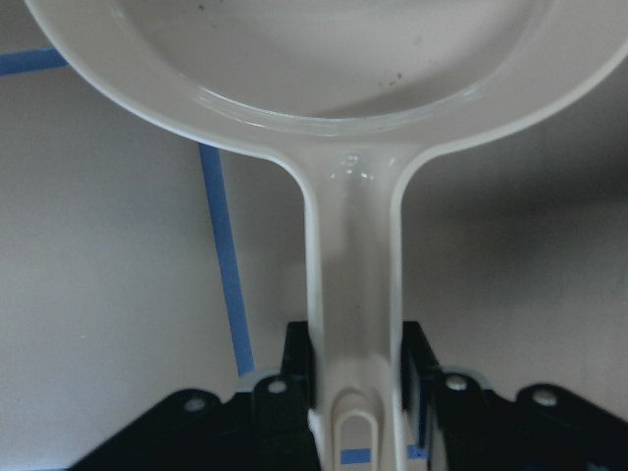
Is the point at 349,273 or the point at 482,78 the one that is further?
the point at 482,78

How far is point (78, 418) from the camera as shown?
0.896 feet

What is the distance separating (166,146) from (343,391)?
0.157 meters

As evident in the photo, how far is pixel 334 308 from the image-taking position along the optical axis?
144 mm

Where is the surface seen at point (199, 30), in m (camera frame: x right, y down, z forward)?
(-0.049, -0.082, 0.185)

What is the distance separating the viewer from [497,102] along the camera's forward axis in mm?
173

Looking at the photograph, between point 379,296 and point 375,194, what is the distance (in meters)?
0.032

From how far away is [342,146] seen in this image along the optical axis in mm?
146

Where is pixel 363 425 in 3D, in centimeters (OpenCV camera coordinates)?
(1.6, 7.2, 17.3)

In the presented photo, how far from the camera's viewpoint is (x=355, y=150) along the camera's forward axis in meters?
0.145

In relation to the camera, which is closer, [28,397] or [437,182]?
[437,182]

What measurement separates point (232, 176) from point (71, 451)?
0.199 m

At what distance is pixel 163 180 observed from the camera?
23.9cm

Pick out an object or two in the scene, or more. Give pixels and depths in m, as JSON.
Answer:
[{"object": "handle", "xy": [351, 295], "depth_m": 0.145}]

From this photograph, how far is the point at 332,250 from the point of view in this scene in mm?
144

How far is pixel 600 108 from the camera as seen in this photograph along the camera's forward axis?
0.222 m

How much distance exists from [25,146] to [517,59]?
0.242 meters

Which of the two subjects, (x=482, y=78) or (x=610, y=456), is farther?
(x=482, y=78)
